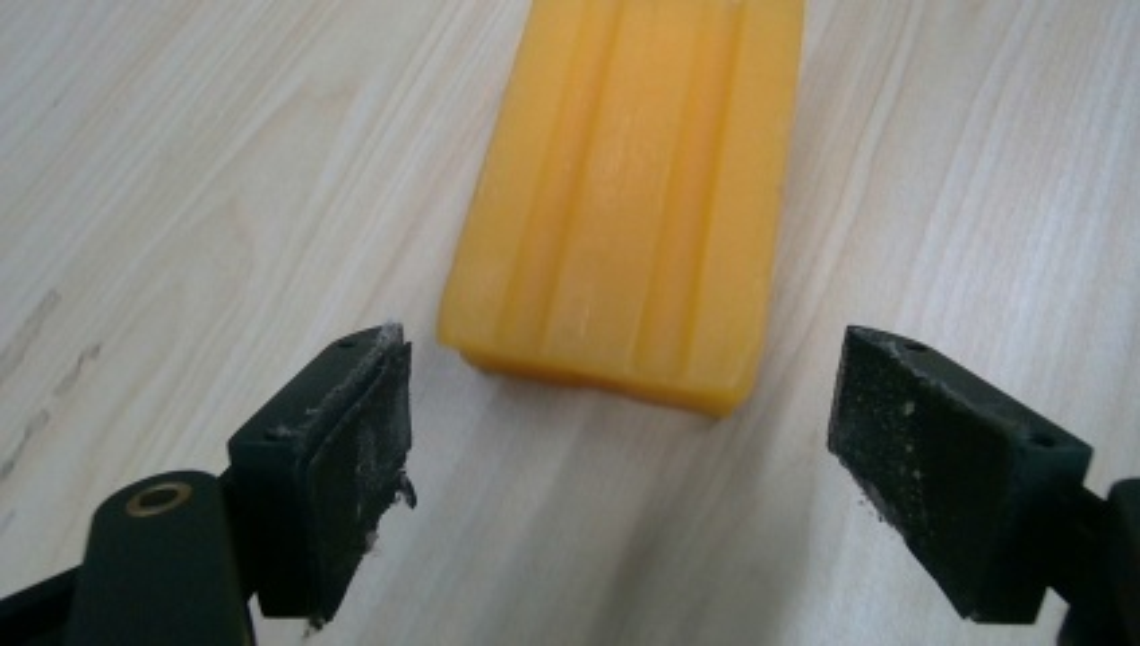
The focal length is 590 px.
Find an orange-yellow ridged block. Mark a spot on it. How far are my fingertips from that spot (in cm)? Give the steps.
Where the fingertips would meet: pixel (620, 362), depth ~ 11.4 cm
Orange-yellow ridged block: pixel (611, 278), depth ~ 12.7 cm
Forward = object depth - fingertip depth = 12.7 - 11.4 = 1.3 cm
Right of the fingertips ~ -0.1 cm
Down from the fingertips ~ -1.7 cm
Distance = sqrt(forward**2 + right**2 + down**2) = sqrt(1.3**2 + (-0.1)**2 + (-1.7)**2) = 2.1 cm
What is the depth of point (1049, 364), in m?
0.140
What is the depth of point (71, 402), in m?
0.173
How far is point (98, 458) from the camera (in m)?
0.166
